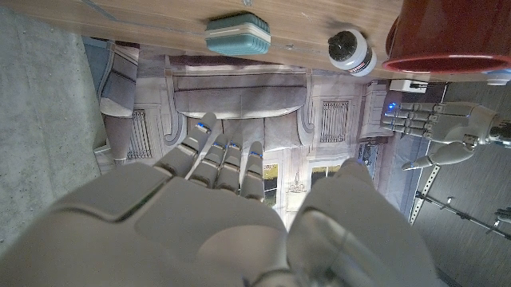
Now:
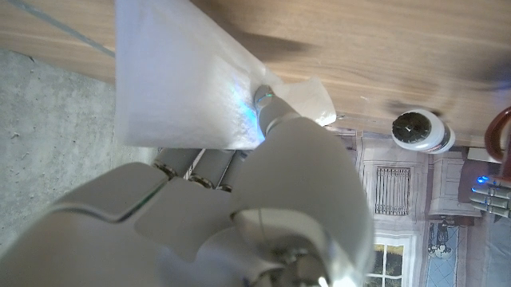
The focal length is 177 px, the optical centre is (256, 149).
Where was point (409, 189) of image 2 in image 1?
[346, 119]
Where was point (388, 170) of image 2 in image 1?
[331, 104]
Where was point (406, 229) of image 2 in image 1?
[342, 152]
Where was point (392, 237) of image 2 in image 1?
[332, 159]
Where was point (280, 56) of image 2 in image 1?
out of view
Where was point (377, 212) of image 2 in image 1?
[322, 141]
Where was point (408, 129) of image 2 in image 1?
[340, 46]
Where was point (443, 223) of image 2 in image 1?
[368, 144]
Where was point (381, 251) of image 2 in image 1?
[324, 172]
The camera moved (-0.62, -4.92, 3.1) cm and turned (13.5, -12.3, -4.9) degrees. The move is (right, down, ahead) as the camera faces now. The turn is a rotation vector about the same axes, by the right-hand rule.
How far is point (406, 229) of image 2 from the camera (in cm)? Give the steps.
Match in image 1: (342, 152)
Lens distortion: small, but non-square pixels can throw off triangulation
Depth ≈ 74.8 cm
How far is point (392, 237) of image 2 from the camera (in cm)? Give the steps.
Match in image 1: (332, 159)
Lens distortion: small, but non-square pixels can throw off triangulation
Depth ≈ 75.3 cm
